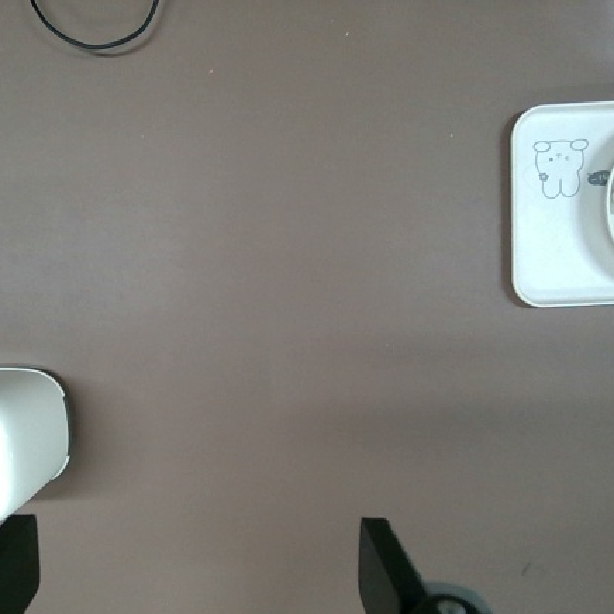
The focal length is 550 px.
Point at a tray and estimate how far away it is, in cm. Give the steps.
Position in the image: (568, 144)
Edge pixels: (594, 103), (594, 304)
Apparent span = 304 - 103 = 201 px
Actual span ≈ 22.2 cm
Distance from the camera = focal length * actual span / apparent span = 550 * 22.2 / 201 = 60.7 cm
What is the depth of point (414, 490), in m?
0.637
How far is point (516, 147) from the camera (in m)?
0.601
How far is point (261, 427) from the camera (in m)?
0.634
